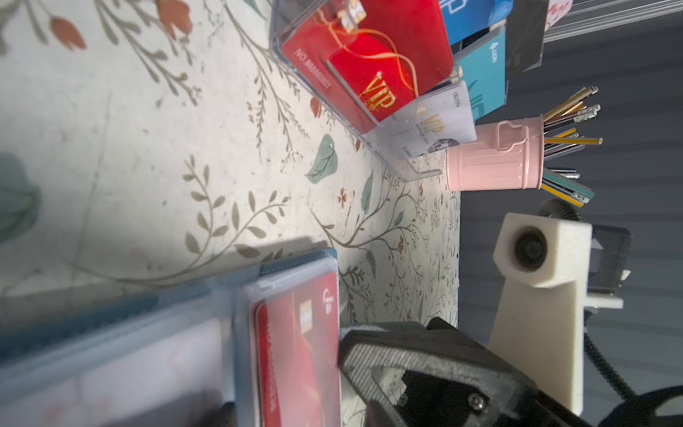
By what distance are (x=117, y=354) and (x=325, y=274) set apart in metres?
0.085

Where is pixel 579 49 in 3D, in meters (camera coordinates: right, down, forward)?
(0.432, -0.282, 0.686)

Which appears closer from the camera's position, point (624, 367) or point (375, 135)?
point (375, 135)

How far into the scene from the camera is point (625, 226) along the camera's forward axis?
2.051 feet

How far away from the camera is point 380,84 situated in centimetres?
16.9

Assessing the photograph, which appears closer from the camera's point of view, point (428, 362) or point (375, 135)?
point (428, 362)

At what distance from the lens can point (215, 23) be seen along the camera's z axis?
0.324 feet

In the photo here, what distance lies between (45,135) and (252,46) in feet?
0.246

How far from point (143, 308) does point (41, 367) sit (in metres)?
0.022

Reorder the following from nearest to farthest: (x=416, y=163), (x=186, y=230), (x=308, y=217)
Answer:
(x=186, y=230) < (x=308, y=217) < (x=416, y=163)

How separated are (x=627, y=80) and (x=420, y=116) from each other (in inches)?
24.84

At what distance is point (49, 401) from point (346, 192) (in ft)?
0.502

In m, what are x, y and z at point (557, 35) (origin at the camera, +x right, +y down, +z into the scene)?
(0.400, -0.312, 0.696)

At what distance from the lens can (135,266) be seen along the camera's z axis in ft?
0.240

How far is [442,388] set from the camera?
16.8 centimetres

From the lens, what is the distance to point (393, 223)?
27.6 centimetres

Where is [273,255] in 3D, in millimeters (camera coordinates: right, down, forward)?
(-27, 16, 125)

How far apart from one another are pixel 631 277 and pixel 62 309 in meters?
0.779

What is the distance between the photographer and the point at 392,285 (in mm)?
273

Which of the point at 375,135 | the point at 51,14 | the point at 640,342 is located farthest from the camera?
the point at 640,342

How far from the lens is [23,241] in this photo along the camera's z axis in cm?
5.4

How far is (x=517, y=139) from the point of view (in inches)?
18.46

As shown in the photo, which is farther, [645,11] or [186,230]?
[645,11]
